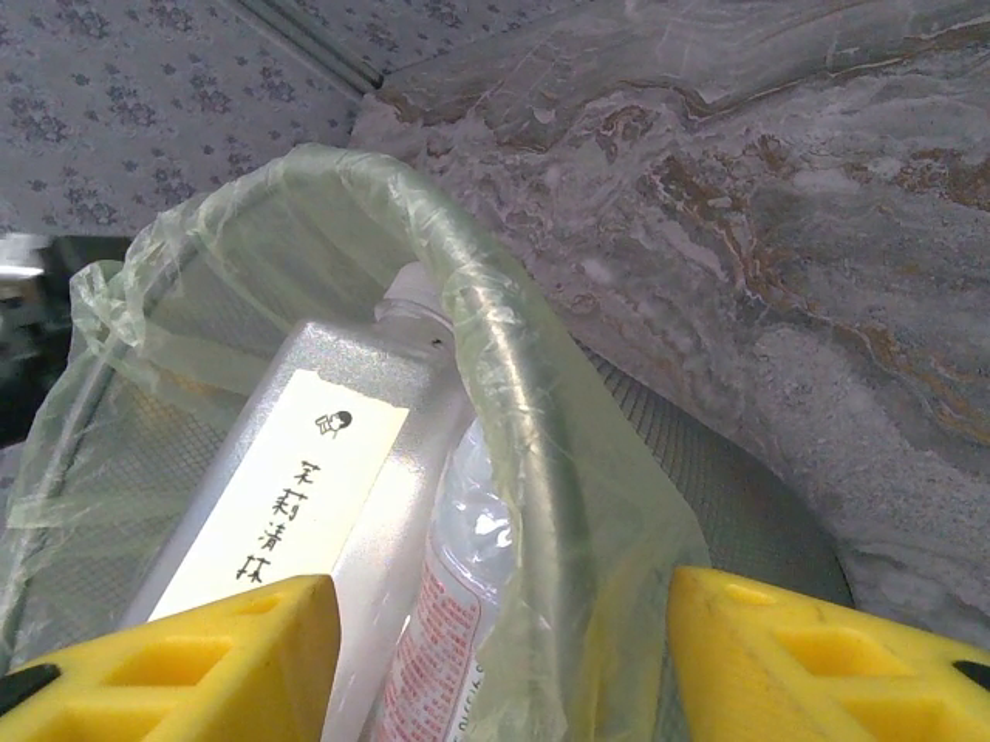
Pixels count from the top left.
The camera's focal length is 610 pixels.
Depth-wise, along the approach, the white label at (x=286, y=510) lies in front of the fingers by 0.04 meters.
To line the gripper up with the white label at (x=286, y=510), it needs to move 0.05 meters to the left.
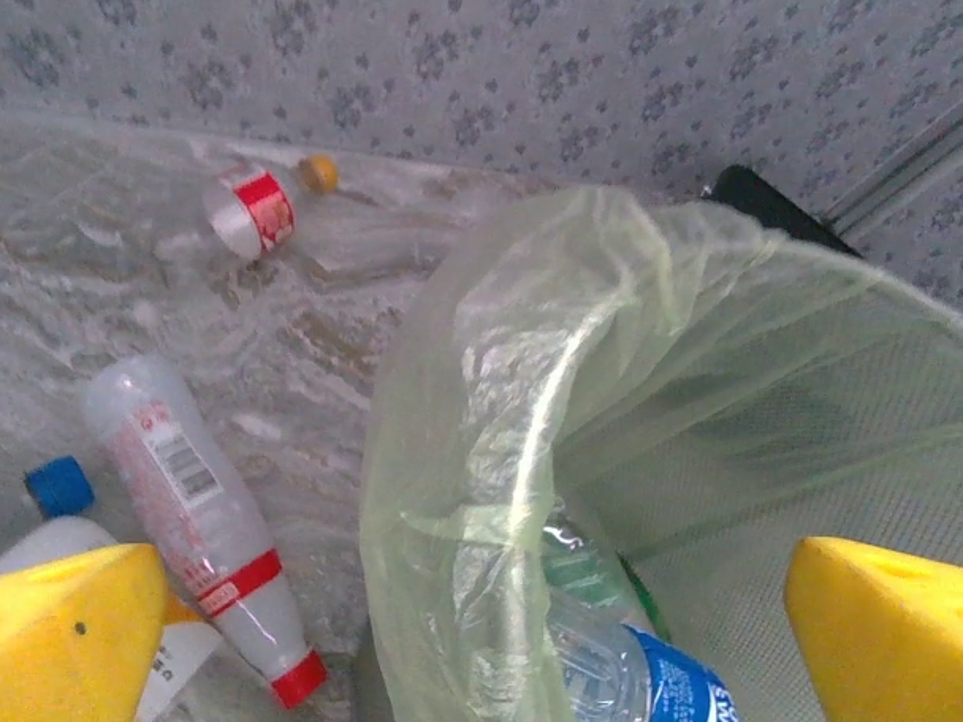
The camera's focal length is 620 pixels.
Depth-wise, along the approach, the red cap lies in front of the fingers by 0.14 meters.
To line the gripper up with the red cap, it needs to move 0.09 meters to the left.
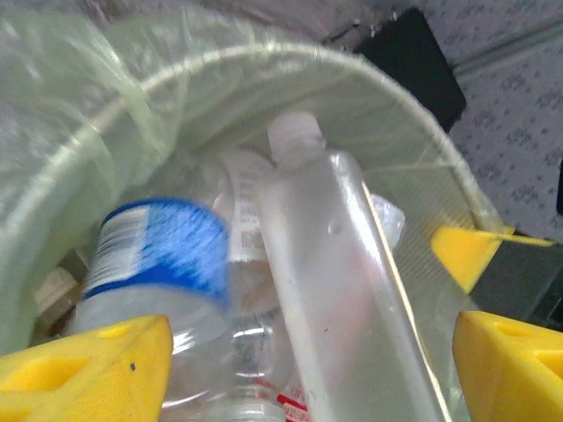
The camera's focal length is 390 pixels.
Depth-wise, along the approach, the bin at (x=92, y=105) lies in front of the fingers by 0.04 meters.
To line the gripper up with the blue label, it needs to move 0.06 meters to the left.
